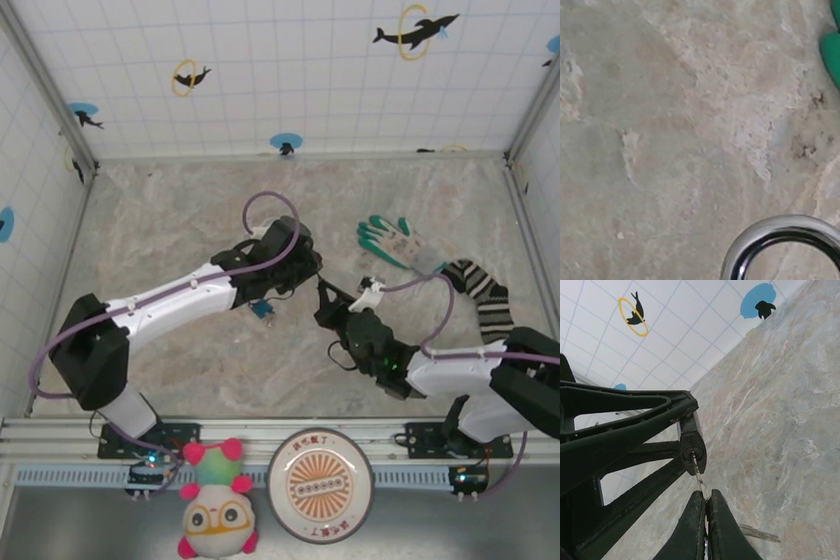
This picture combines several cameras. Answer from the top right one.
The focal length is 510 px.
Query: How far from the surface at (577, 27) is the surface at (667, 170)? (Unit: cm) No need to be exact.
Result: Roughly 7cm.
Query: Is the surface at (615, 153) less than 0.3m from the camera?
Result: Yep
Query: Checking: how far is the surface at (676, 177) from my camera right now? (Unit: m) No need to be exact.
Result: About 0.25m from the camera.
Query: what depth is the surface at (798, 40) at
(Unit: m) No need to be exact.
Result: Looks like 0.30m.
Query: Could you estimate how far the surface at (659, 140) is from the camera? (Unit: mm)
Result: About 248mm from the camera.
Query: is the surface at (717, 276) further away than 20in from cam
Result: Nope
